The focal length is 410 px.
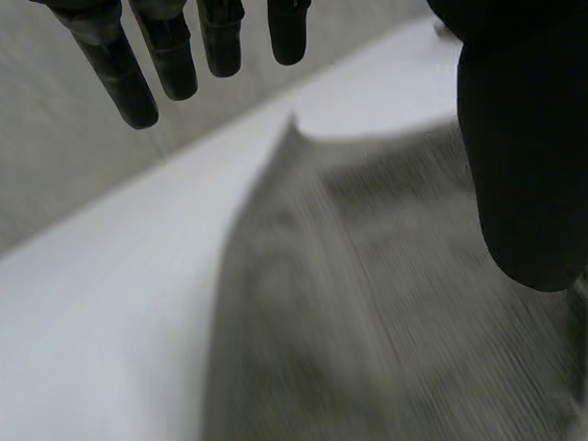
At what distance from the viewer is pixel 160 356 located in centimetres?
26.6

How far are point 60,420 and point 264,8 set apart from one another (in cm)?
67.4

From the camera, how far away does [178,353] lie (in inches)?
10.25

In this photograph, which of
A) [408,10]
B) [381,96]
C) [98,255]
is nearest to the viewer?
[98,255]

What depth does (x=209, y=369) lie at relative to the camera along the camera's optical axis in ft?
0.79

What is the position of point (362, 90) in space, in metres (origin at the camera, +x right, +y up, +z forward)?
(0.100, 0.190, 0.594)

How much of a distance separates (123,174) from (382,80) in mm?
415

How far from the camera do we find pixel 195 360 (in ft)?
0.82

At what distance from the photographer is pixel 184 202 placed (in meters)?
0.47

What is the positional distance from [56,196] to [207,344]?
44.4 cm

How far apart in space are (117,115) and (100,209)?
14.5 cm

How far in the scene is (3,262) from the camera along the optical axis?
53.3 cm

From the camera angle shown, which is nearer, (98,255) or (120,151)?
(98,255)

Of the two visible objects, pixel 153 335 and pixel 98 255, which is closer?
pixel 153 335

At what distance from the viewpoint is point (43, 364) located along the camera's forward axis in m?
0.30

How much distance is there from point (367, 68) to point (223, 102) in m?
0.25

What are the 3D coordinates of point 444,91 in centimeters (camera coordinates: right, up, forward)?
(17.8, 15.3, 47.8)

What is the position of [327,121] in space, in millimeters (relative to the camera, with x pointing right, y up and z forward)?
(44, 129, 530)

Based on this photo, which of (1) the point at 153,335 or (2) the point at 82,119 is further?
(2) the point at 82,119

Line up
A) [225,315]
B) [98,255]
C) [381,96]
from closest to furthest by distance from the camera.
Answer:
[225,315], [98,255], [381,96]

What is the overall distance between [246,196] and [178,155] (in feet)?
0.91

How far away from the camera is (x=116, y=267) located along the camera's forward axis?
15.42 inches

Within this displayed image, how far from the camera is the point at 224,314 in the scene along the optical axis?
0.28 m
